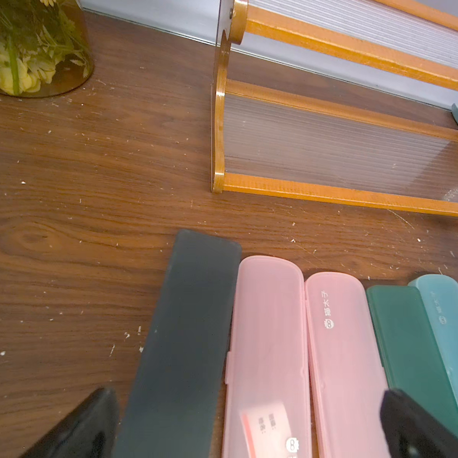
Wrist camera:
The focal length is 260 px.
Along the gripper's pointing direction, the dark green case at (415, 373) lies ahead of the fingertips by twelve centimetres.
The lateral move that lines the hand up with the dark green case at (415, 373) is sixteen centimetres right.
